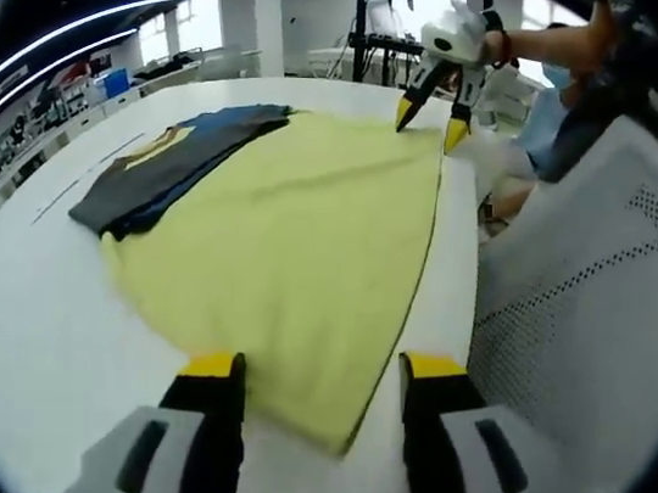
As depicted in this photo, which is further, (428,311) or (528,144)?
(528,144)

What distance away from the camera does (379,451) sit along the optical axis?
0.09 meters

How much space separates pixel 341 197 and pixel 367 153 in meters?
0.09

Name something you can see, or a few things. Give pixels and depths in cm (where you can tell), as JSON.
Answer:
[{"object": "dark folded garment", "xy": [179, 162], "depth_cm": 25.4}, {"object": "white tabletop", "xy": [27, 326]}, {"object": "yellow garment", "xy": [295, 265], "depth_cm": 15.9}]

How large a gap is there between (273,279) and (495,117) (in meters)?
1.92

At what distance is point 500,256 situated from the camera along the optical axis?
17.5cm

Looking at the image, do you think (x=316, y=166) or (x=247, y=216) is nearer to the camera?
(x=247, y=216)

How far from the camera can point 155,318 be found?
12.7cm

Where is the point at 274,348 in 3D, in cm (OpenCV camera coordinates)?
(-2.7, 5.2, 12.1)

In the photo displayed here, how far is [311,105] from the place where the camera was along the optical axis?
0.41 meters

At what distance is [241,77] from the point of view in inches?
82.73

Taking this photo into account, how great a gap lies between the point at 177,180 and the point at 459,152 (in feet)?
1.11

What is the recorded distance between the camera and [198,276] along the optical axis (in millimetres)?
150

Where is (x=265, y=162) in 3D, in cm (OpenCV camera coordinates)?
(-6.5, -8.7, 24.9)

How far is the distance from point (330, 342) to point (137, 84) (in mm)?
2853

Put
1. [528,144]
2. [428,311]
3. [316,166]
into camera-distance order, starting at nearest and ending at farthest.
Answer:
[428,311] → [316,166] → [528,144]

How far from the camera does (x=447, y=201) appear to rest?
0.21m

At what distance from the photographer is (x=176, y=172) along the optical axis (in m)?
0.24
